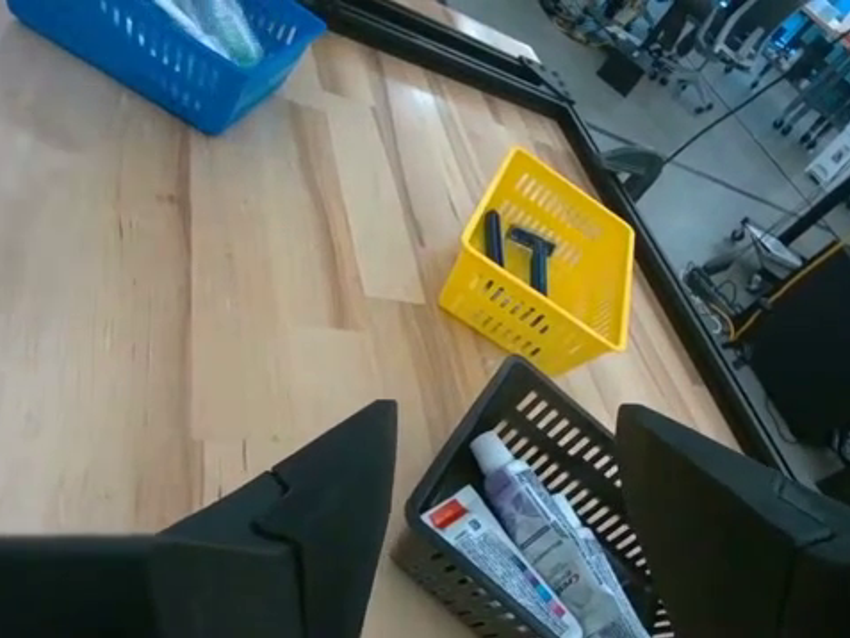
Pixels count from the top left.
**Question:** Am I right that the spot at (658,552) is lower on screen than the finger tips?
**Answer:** yes

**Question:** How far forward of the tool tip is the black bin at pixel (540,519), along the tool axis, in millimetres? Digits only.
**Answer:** 124

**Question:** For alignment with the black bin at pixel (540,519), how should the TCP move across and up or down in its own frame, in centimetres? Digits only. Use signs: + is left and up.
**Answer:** (-2.5, -12.4)

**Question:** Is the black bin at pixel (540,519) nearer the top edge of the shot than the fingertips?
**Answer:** no

